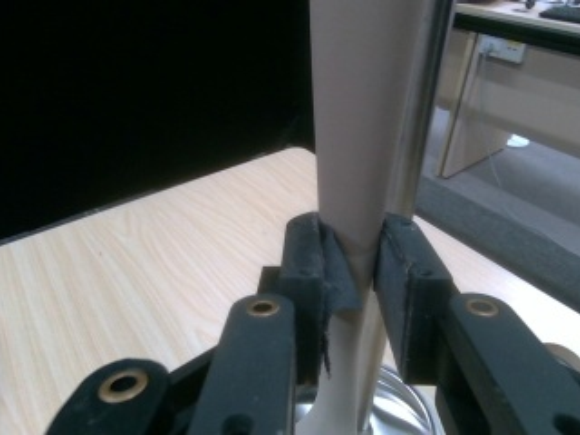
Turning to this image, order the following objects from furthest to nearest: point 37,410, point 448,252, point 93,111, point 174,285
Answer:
point 93,111, point 448,252, point 174,285, point 37,410

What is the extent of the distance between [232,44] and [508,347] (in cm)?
85.7

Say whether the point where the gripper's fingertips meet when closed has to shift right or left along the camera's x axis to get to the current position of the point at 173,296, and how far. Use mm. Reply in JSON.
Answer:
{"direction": "left", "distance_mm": 149}

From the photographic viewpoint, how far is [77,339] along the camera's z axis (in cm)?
41.7

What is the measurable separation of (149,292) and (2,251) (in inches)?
8.69

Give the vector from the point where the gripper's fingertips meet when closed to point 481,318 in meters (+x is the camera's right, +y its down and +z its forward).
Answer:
(0.018, 0.011, -0.046)

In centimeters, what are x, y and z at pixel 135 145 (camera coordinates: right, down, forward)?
(-30.0, -13.9, 78.2)

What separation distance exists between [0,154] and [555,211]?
2.220 metres

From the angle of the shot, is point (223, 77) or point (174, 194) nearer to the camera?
point (174, 194)

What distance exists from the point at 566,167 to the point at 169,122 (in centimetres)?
241.6

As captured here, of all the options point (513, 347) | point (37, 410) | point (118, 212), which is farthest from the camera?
point (118, 212)

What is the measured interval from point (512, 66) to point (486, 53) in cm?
12.5

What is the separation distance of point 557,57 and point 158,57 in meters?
1.537

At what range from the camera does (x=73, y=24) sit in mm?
643

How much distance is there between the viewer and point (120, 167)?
78.4 cm

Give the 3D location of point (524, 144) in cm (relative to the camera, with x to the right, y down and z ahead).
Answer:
(155.1, -48.6, 250.9)

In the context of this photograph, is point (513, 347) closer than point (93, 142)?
Yes

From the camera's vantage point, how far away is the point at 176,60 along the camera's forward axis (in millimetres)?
762

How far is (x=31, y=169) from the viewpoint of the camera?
0.695 m

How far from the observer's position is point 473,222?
185.5 cm

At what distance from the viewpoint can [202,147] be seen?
0.869 m

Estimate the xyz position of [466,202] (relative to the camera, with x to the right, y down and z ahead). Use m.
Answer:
(0.911, -0.080, 1.980)

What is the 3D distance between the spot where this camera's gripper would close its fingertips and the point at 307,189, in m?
0.541

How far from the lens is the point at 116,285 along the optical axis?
47.7 centimetres

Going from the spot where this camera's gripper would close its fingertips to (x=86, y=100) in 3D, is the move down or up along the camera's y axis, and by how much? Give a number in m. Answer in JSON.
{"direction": "up", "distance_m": 0.209}

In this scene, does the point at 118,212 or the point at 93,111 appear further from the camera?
the point at 93,111

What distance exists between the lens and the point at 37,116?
0.667 metres
